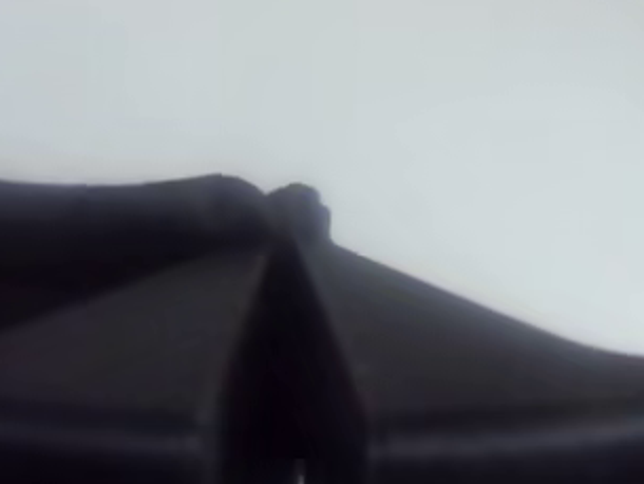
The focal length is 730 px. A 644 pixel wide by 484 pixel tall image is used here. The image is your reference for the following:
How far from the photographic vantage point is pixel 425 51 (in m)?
0.48

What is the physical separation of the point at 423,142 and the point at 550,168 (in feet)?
0.33

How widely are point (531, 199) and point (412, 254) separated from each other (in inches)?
4.00

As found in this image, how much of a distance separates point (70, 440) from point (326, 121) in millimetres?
421

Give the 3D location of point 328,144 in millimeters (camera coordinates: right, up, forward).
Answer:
(4, 60, 450)

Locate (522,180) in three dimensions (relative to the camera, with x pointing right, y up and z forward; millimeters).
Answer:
(139, 39, 490)

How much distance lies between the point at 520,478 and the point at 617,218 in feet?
1.69

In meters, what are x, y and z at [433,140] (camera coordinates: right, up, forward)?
(0.074, 0.066, 0.474)

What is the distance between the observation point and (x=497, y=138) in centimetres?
49.1

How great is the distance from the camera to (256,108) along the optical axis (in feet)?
1.44

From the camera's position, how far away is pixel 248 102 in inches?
17.21

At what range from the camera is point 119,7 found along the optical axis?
16.60 inches

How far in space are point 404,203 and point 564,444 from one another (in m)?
0.42

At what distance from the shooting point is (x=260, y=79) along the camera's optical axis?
443 millimetres

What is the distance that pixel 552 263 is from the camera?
486 millimetres

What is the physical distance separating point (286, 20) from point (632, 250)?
12.03 inches

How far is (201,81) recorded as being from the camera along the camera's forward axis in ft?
1.41

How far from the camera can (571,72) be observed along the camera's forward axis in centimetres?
52.4
